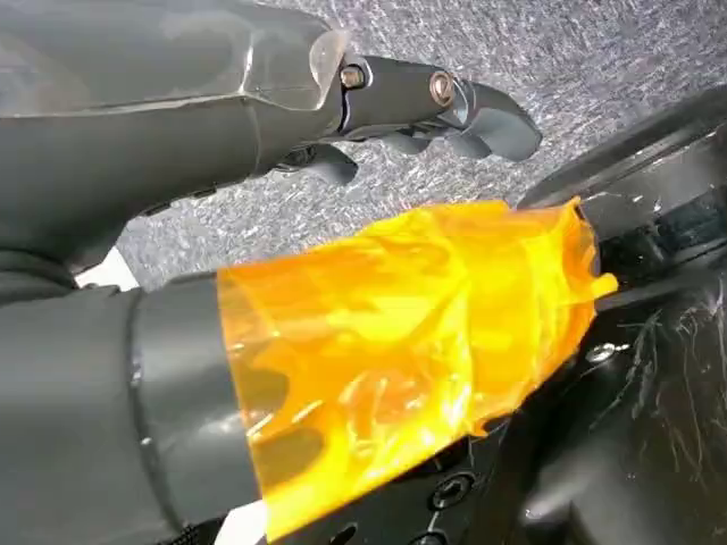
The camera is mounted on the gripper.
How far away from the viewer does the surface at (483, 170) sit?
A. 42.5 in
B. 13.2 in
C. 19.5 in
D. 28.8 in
D. 28.8 in
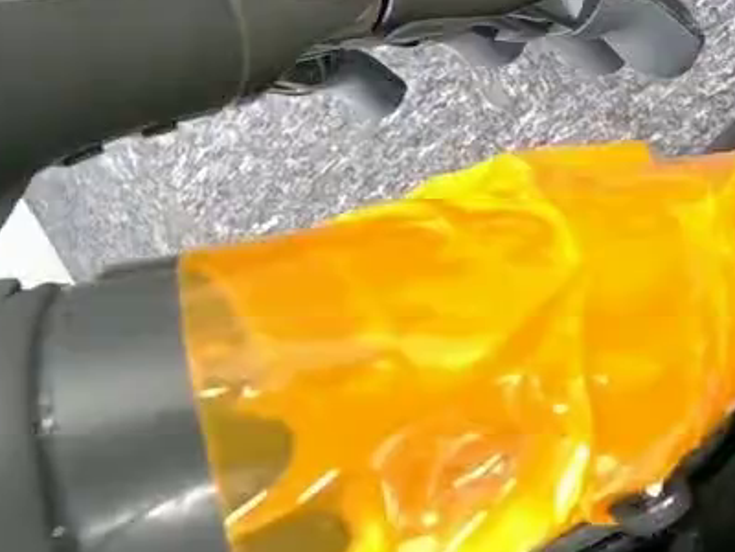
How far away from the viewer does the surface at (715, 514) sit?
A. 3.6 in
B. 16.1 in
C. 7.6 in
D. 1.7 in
A. 3.6 in
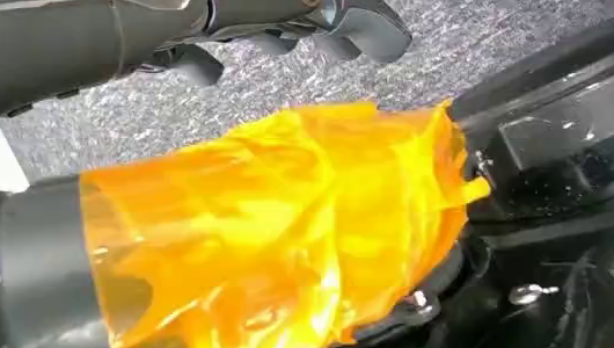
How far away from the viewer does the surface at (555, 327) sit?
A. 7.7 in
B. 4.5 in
B. 4.5 in
